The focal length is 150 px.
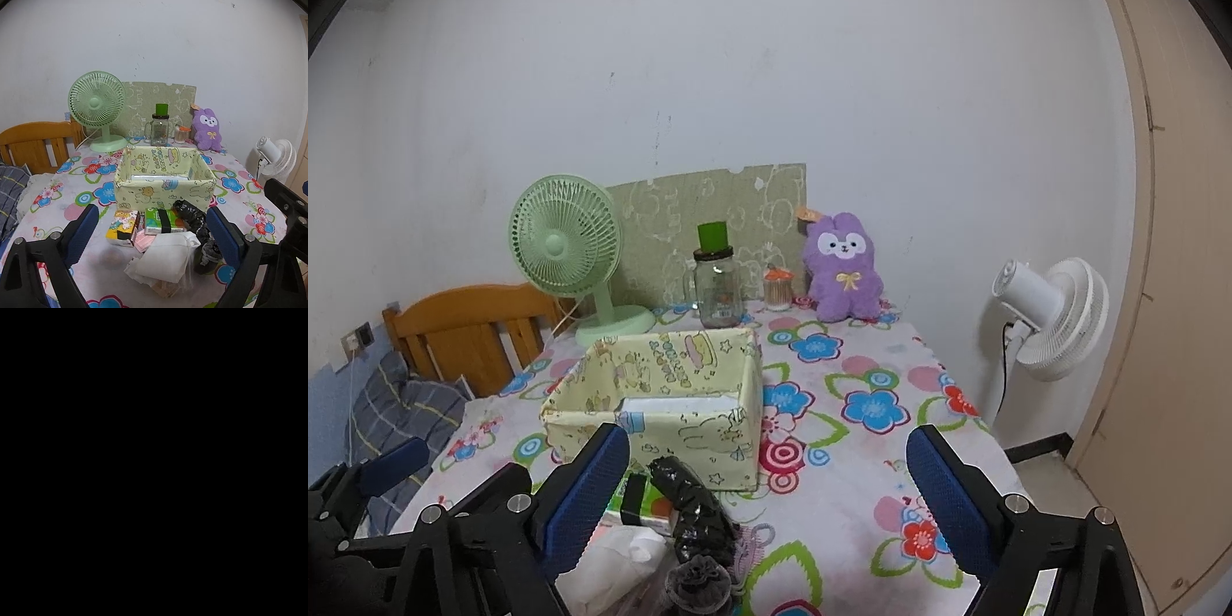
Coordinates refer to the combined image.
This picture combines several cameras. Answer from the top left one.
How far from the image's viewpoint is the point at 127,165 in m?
0.356

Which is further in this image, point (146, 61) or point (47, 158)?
point (47, 158)

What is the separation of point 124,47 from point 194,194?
2.261 ft

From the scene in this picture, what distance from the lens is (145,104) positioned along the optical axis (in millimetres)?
686

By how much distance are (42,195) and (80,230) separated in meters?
0.365

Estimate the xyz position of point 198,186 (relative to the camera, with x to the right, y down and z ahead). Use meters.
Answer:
(0.082, 0.059, 0.258)

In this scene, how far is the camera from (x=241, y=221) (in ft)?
0.892

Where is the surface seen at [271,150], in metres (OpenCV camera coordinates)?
(0.663, -0.033, 0.625)

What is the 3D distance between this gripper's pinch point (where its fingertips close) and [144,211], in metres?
0.171

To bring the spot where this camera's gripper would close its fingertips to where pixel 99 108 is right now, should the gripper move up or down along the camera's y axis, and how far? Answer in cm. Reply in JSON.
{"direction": "up", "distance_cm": 20.3}

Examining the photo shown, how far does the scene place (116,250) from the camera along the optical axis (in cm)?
21.4

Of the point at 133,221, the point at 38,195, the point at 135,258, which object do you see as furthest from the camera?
the point at 38,195

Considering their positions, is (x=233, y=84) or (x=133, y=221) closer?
(x=133, y=221)

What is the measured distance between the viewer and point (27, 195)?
396mm

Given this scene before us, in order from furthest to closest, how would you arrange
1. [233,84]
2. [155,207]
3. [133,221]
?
[233,84] > [155,207] > [133,221]

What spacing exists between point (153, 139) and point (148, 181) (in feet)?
1.246

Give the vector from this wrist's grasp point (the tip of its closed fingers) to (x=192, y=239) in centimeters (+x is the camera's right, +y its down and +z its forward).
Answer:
(5.9, 7.8, 5.4)

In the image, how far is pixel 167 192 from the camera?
0.856 ft

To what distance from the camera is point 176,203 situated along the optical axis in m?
0.257

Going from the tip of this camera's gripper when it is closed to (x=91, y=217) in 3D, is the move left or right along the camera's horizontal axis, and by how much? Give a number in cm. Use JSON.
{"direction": "left", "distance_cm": 4.5}

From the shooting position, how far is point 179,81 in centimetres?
64.6

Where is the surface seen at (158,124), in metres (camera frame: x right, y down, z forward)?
(0.019, -0.118, 0.593)

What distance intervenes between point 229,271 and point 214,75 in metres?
0.787

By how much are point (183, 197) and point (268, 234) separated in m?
0.243

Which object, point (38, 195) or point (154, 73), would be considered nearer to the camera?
point (38, 195)

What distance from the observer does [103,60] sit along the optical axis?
571mm

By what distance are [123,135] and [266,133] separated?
3.038 feet
